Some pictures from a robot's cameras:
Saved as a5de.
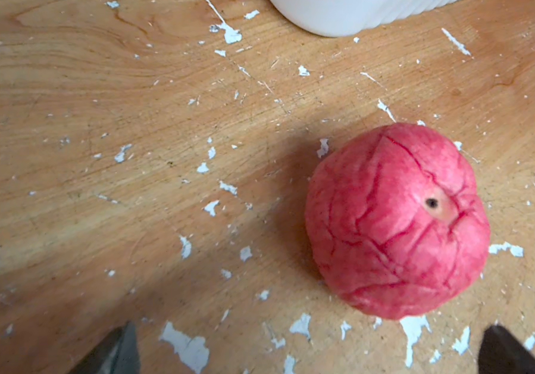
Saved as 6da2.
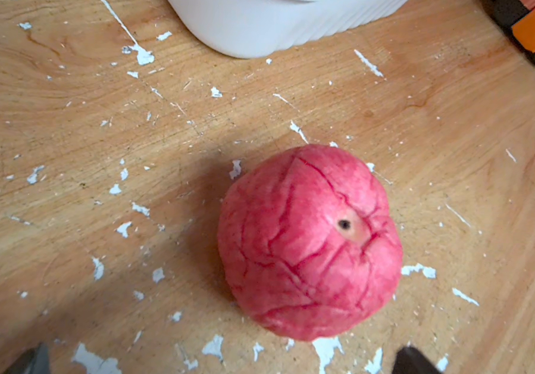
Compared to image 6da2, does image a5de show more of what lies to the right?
no

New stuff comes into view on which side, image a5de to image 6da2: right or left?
right

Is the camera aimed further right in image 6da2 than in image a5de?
yes

